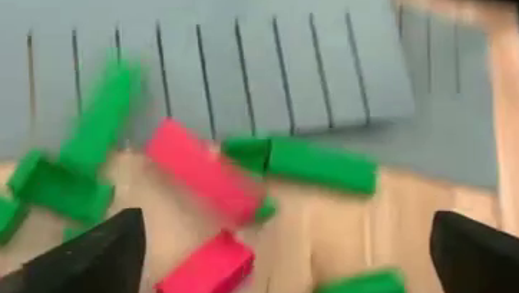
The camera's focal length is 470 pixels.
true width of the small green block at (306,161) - 3 cm
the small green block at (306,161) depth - 36 cm
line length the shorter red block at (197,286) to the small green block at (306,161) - 13 cm
